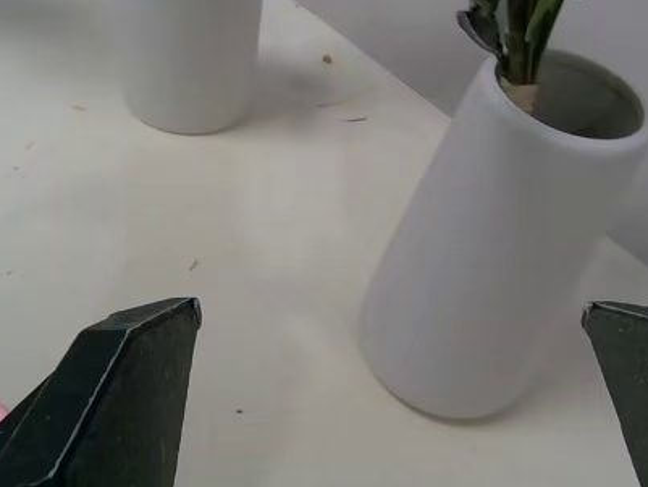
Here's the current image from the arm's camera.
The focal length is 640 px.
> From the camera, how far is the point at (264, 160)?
15.0 in
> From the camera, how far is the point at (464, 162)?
8.7 in
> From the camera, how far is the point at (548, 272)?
9.1 in
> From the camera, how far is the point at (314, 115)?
16.6 in
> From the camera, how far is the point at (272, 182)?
14.5 in
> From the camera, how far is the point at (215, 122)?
15.0 in
